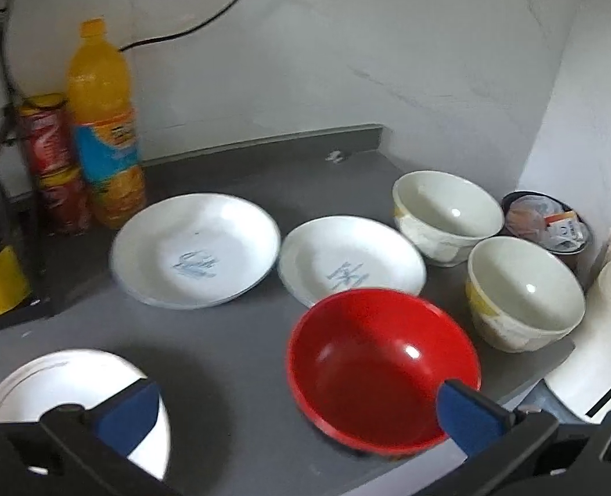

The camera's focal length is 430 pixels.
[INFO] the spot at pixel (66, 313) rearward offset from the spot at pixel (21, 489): 39.8 centimetres.
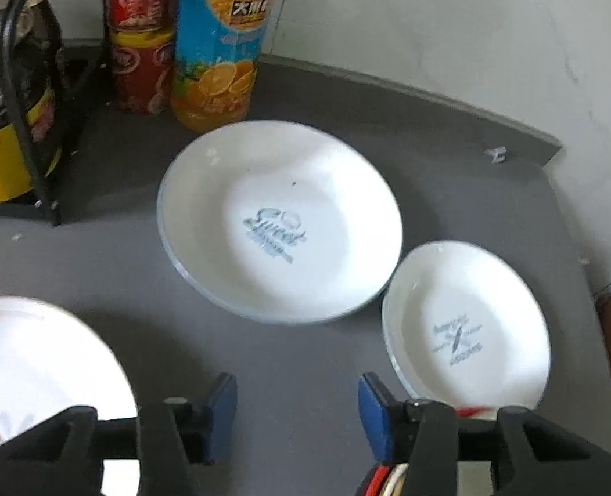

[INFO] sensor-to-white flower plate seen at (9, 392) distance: 24.1 centimetres.
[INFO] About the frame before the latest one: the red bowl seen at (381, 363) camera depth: 41.3 centimetres.
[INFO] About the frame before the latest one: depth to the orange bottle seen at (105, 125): 46.2 centimetres.
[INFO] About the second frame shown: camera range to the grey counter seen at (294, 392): 30.8 centimetres.
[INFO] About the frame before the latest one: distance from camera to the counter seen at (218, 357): 42.9 centimetres.
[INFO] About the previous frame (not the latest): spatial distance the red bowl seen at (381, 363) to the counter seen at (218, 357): 16.6 centimetres.
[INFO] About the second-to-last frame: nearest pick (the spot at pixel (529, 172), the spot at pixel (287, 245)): The spot at pixel (287, 245).
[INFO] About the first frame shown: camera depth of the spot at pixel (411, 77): 74.3 centimetres.
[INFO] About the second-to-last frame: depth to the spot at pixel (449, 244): 50.5 centimetres.
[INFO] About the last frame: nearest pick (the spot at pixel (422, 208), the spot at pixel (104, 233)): The spot at pixel (104, 233).
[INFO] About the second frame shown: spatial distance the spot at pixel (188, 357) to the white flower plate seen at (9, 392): 14.0 centimetres.
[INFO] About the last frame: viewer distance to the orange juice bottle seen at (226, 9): 30.0 centimetres.
